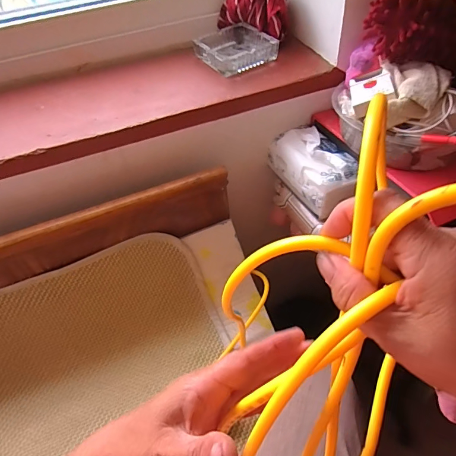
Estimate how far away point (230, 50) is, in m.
0.65
